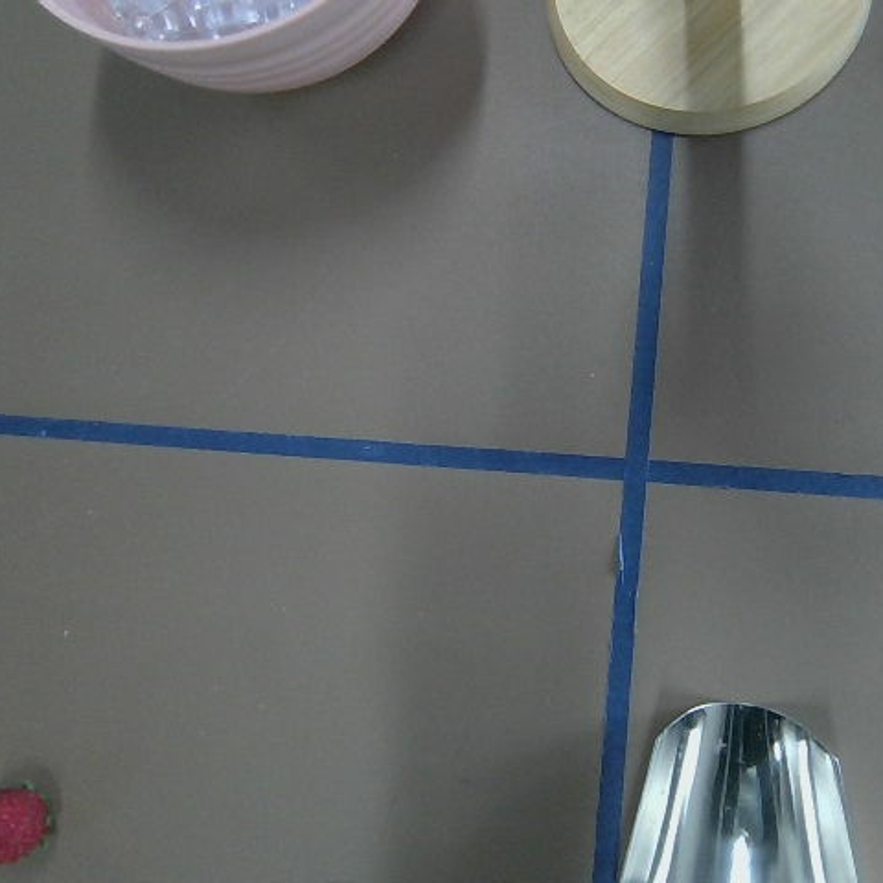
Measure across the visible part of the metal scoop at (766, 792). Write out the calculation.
True size ≈ 7.6 cm
Opposite edges: (644, 792), (841, 792)
Apparent size = 841 - 644 = 197 px
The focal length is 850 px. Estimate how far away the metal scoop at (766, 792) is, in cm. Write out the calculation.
Distance from the camera = focal length × true size / apparent size = 850 × 7.6 / 197 = 32.8 cm
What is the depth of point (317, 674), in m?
0.379
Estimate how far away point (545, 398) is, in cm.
38.5
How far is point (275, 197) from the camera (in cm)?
41.7
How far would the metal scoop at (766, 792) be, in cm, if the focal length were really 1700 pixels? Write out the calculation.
Distance from the camera = focal length × true size / apparent size = 1700 × 7.6 / 197 = 65.6 cm
